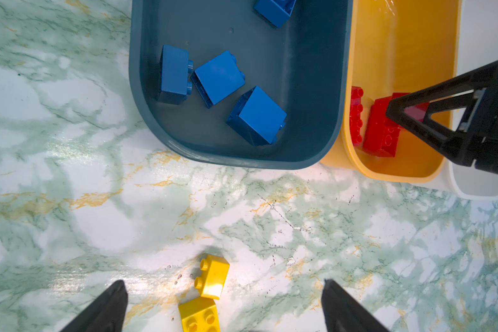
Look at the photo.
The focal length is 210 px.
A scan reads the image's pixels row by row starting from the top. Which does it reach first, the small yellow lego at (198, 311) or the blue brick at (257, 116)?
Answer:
the blue brick
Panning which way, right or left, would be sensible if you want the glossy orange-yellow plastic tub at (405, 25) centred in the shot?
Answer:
right
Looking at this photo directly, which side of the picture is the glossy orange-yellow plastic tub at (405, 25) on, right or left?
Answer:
right
